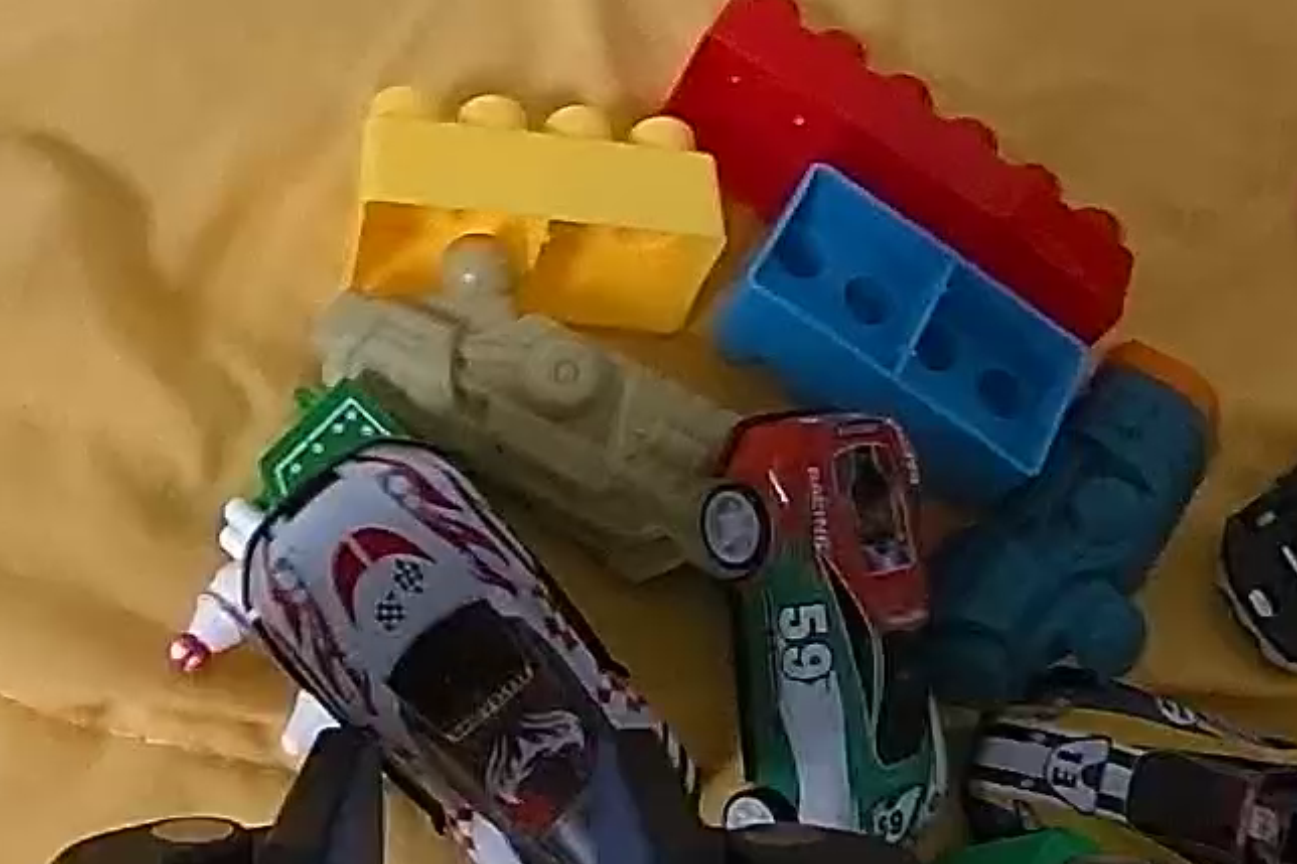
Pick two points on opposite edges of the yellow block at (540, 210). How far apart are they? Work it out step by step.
Actual size: about 4.8 cm
Opposite edges: (360, 189), (724, 232)
Apparent size = sqrt((724 - 360)^2 + (232 - 189)^2) = 367 px
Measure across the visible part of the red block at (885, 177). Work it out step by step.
Actual size: about 7.3 cm
Opposite edges: (694, 51), (1111, 327)
Apparent size = sqrt((1111 - 694)^2 + (327 - 51)^2) = 500 px
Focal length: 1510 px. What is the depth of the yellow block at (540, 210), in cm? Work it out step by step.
Depth = focal length * actual size / apparent size = 1510 * 4.8 / 367 = 19.7 cm
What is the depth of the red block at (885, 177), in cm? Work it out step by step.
Depth = focal length * actual size / apparent size = 1510 * 7.3 / 500 = 22.0 cm
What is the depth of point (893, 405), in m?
0.203
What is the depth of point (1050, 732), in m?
0.194
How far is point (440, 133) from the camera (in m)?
0.198
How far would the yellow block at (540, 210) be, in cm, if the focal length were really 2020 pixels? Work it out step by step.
Depth = focal length * actual size / apparent size = 2020 * 4.8 / 367 = 26.4 cm
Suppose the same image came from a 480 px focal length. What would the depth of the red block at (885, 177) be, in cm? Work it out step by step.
Depth = focal length * actual size / apparent size = 480 * 7.3 / 500 = 7.0 cm
